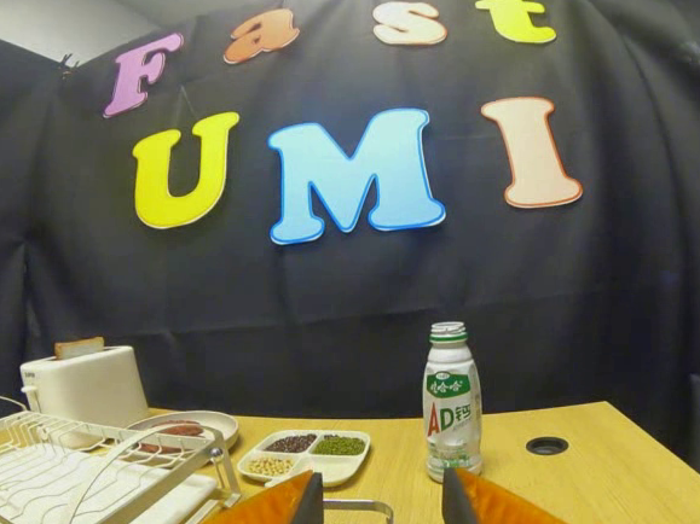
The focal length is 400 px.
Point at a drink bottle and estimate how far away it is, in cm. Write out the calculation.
Location: (452, 401)
Edges: (422, 401), (481, 400)
Size in the image = √((481 − 422)² + (401 − 400)²) = 59 px
Real size ≈ 6.0 cm
Distance from the camera = focal length × real size / size in the image = 400 × 6.0 / 59 = 40.7 cm
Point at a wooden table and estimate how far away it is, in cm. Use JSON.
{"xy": [670, 522], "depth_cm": 24.1}
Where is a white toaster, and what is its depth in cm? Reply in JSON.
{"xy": [86, 383], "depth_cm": 47.8}
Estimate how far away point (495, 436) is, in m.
0.526
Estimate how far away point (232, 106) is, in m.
0.761
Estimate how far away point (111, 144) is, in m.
0.797
